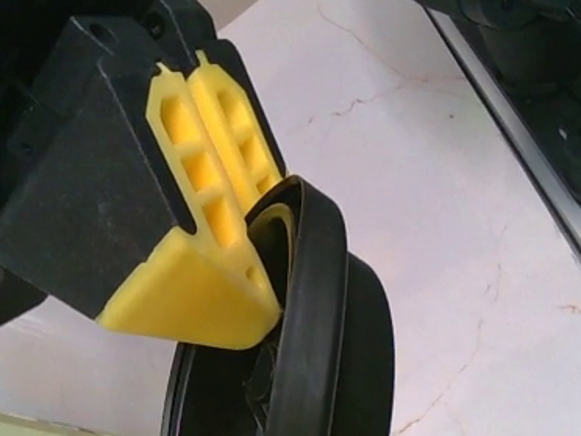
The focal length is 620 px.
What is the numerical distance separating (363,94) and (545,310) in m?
0.217

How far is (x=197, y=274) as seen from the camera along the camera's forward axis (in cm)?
12.3

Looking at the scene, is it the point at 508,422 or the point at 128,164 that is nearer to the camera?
the point at 128,164

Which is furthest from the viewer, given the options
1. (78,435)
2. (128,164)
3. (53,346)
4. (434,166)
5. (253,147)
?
(53,346)

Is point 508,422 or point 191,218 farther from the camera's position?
point 508,422

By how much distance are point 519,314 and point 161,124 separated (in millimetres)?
261

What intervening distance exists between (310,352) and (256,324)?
0.053 metres

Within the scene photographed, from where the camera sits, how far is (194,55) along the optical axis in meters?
0.147

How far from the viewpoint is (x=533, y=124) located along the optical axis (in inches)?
14.43

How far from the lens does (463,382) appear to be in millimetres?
326

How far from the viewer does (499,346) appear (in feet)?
1.067

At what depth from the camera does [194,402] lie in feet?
0.516

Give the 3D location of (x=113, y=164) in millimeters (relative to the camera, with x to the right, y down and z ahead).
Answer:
(-34, -10, 118)

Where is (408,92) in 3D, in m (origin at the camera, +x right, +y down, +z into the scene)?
(0.082, -0.087, 0.443)

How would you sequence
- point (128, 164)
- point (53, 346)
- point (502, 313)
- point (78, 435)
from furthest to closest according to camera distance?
point (53, 346) → point (502, 313) → point (78, 435) → point (128, 164)

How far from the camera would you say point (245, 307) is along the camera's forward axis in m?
0.134

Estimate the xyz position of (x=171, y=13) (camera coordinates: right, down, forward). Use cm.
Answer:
(-2.8, -4.7, 14.5)

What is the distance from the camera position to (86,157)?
0.120 meters

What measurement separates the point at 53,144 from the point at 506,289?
0.277 metres

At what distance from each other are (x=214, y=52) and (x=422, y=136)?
286 millimetres

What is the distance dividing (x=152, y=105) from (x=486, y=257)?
0.894 feet

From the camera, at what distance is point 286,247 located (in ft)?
0.455
